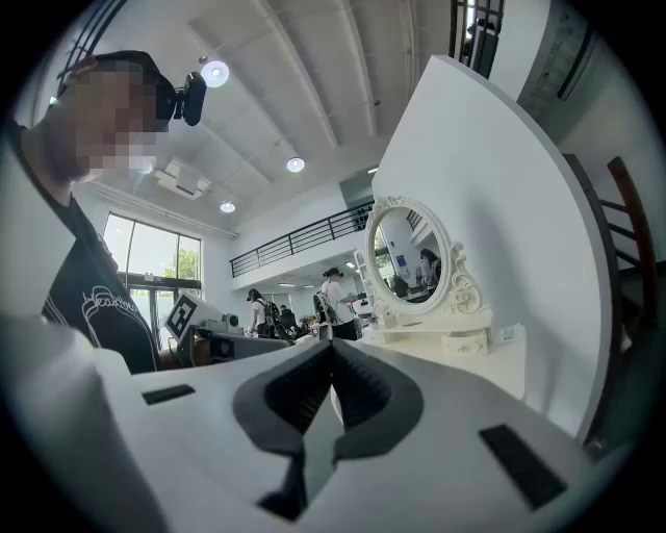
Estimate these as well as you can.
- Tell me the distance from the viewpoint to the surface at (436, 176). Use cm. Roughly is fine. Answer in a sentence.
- The z-distance from the camera to the surface at (436, 176) is 92 cm.
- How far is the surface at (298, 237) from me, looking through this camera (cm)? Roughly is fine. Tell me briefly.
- The surface at (298, 237) is at a depth of 513 cm.
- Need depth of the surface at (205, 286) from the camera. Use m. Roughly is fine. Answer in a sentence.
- Seen from the camera, the surface at (205, 286) lies at a depth of 4.57 m.
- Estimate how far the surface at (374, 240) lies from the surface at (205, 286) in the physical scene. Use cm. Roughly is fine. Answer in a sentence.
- The segment joining the surface at (205, 286) and the surface at (374, 240) has a length of 599 cm.
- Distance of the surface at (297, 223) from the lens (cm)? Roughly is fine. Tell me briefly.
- The surface at (297, 223) is at a depth of 517 cm.
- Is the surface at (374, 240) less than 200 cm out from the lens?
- yep
